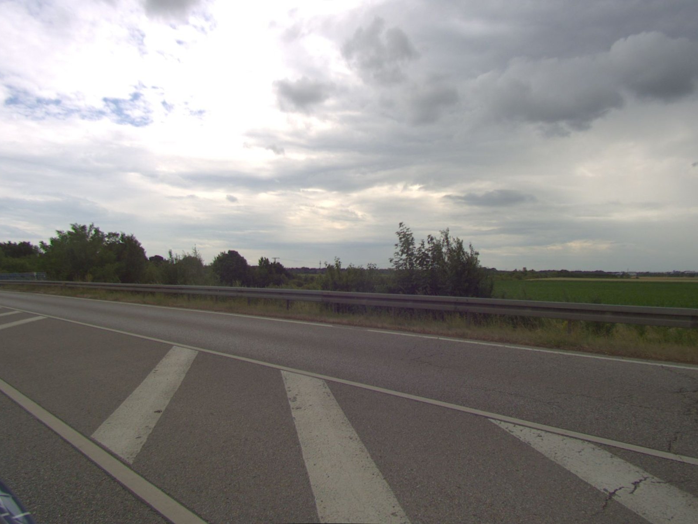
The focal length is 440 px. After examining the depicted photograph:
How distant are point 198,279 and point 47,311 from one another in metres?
6.76

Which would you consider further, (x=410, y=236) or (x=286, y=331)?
(x=410, y=236)

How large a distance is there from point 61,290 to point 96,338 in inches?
889

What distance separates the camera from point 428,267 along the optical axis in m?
13.1

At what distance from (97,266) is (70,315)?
21.0 m

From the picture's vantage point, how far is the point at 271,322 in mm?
11334

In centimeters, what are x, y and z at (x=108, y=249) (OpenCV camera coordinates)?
(-2133, -112, 3782)

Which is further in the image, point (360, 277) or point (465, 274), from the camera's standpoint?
point (360, 277)

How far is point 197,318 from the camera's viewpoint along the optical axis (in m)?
12.3

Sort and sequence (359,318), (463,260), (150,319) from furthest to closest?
(463,260) > (150,319) > (359,318)

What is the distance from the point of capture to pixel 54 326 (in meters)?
11.1

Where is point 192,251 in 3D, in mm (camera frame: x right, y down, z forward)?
(-8793, -586, 24069)

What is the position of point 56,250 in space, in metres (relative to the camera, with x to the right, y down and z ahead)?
(-23.64, -0.87, 34.23)

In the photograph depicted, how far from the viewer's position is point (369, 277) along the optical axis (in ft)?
44.3

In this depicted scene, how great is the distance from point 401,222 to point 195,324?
6732 mm

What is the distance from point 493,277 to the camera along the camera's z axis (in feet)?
43.6

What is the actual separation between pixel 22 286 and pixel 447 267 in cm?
3411

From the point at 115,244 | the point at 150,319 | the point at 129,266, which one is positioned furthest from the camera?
the point at 115,244

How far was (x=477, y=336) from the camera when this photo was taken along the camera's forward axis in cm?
856

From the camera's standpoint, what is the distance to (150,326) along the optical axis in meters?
10.9

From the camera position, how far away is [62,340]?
28.6 ft

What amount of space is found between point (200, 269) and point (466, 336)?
18.6m

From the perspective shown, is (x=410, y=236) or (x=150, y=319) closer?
(x=150, y=319)
